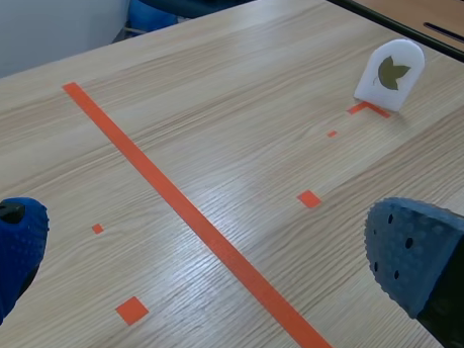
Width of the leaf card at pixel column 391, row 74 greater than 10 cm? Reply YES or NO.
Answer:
NO
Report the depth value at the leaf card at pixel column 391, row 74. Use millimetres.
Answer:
499 mm
